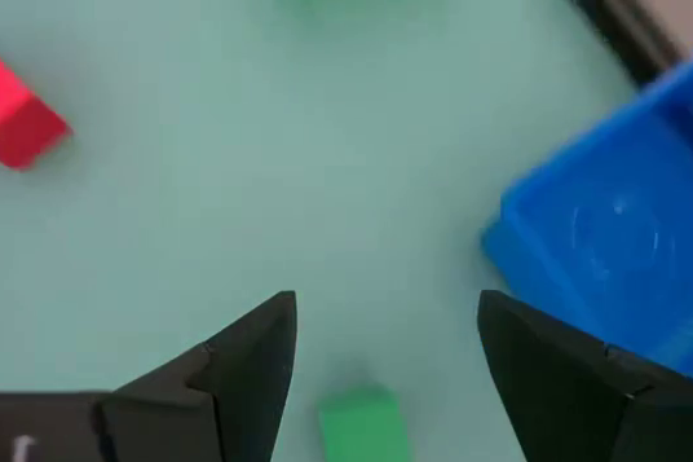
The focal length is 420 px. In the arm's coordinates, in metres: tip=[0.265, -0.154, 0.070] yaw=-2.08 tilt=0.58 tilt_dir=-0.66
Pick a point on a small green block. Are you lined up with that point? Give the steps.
Small green block: at (361, 425)
Where the gripper would land: (357, 314)
Gap right in the picture ≈ -0.001 m
Gap up in the picture ≈ -0.036 m
Picture right, in the arm's axes = (cos(yaw), sin(yaw)) = (cos(-2.08), sin(-2.08)) = (-0.487, -0.873)
Picture up, in the arm's axes = (-sin(yaw), cos(yaw)) = (0.873, -0.487)
Move = gap right × picture right + gap up × picture up = -0.001 × (-0.487, -0.873) + (-0.036) × (0.873, -0.487) = (-0.031, 0.018) m
New position = tip + move = (0.265, -0.154) + (-0.031, 0.018) = (0.234, -0.136) m
Length of the move = √((-0.031)² + 0.018²) = 0.036 m
Lined up (within 0.02 m)? 0.036 ≥ 0.02, so no
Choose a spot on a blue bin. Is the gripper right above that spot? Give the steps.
Blue bin: at (656, 246)
Where the gripper would land: (357, 314)
Gap right in the picture ≈ 0.142 m
Gap up in the picture ≈ 0.033 m
Picture right, in the arm's axes = (cos(yaw), sin(yaw)) = (cos(-2.08), sin(-2.08)) = (-0.487, -0.873)
Picture up, in the arm's axes = (-sin(yaw), cos(yaw)) = (0.873, -0.487)
Move = gap right × picture right + gap up × picture up = 0.142 × (-0.487, -0.873) + 0.033 × (0.873, -0.487) = (-0.040, -0.140) m
New position = tip + move = (0.265, -0.154) + (-0.040, -0.140) = (0.225, -0.294) m
Length of the move = √((-0.040)² + (-0.140)²) = 0.146 m
Lined up (within 0.02 m)? 0.146 ≥ 0.02, so no
